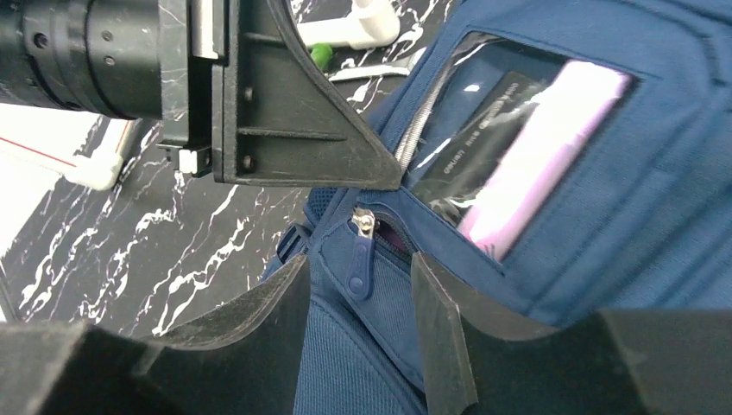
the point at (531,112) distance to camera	0.15 m
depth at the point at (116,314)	0.41 m
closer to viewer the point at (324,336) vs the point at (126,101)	The point at (126,101)
